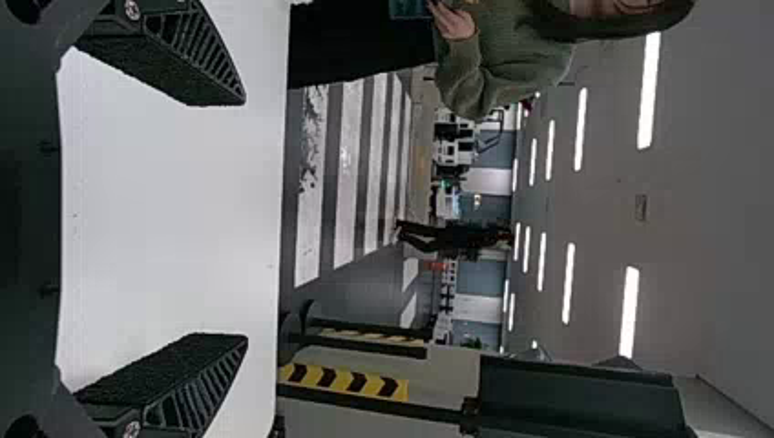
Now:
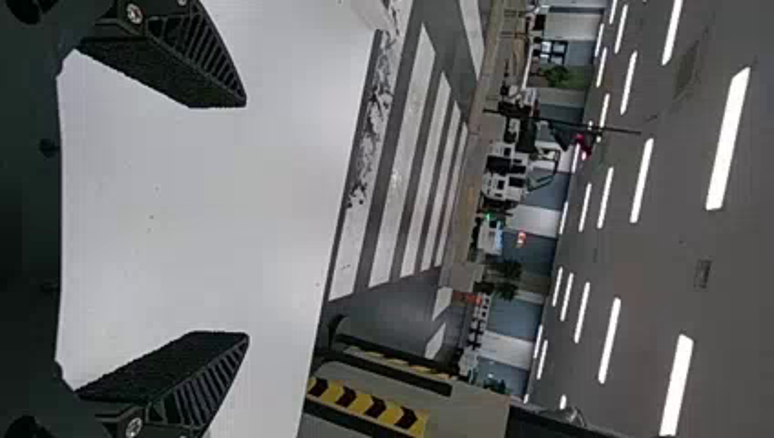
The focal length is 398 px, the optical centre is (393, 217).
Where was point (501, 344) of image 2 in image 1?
[472, 304]
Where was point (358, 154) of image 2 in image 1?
[302, 137]
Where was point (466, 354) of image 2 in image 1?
[440, 319]
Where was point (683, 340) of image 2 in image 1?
[631, 271]
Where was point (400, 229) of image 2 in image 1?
[357, 207]
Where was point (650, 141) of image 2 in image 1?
[584, 90]
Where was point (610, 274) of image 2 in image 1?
[561, 221]
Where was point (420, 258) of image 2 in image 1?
[381, 233]
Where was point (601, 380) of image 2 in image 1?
[565, 322]
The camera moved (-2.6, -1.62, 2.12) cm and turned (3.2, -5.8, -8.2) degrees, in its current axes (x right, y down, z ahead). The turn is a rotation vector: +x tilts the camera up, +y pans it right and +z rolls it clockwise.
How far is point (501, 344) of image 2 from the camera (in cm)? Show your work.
Same point in image 1: (472, 304)
Lens distortion: small
With the camera's turn undone = (472, 304) rotated by (-3.2, 5.8, 8.2) degrees = (501, 344)
Disparity in x = 501 - 501 = 0 px, too small to triangulate
Depth ≈ 1397.3 cm
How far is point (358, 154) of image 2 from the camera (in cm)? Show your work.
Same point in image 1: (302, 137)
Lens distortion: small
With the camera's turn undone = (302, 137) rotated by (-3.2, 5.8, 8.2) degrees = (355, 152)
Disparity in x = 355 - 358 = -3 px, too small to triangulate
Depth ≈ 258.7 cm
